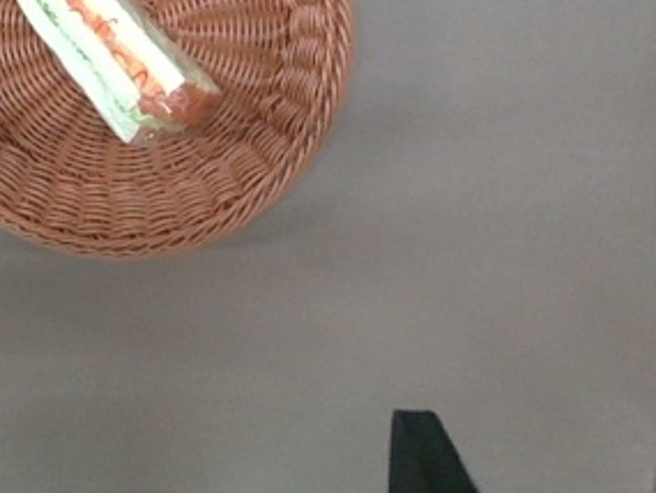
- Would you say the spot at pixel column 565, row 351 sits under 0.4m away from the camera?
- no
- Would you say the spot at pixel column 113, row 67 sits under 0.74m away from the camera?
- yes
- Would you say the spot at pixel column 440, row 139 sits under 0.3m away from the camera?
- no
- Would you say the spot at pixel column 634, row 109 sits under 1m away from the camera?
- yes
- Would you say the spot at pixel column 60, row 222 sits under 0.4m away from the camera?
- no
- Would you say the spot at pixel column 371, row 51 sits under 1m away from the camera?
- yes
